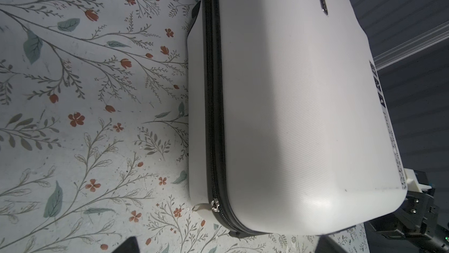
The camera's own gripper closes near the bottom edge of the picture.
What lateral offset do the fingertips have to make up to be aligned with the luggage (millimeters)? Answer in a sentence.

My estimate is 49 mm right.

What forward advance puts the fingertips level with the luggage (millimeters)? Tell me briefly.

About 44 mm.

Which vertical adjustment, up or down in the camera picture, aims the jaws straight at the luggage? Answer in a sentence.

Nudge it up.

